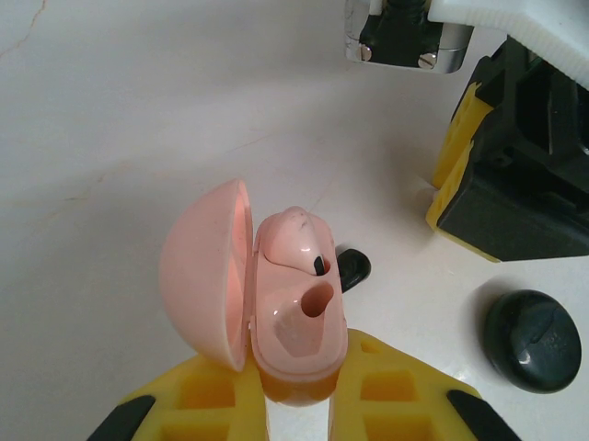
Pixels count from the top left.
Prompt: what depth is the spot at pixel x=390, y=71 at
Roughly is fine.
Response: The camera is 22 cm from the spot at pixel x=390, y=71.

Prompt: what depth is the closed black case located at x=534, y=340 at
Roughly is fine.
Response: The camera is 17 cm from the closed black case located at x=534, y=340.

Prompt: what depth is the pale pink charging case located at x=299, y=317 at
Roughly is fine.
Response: The camera is 8 cm from the pale pink charging case located at x=299, y=317.

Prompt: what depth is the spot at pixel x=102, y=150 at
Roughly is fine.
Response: The camera is 16 cm from the spot at pixel x=102, y=150.

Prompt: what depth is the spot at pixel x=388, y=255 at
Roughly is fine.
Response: The camera is 18 cm from the spot at pixel x=388, y=255.

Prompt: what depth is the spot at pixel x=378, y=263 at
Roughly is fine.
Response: The camera is 18 cm from the spot at pixel x=378, y=263.

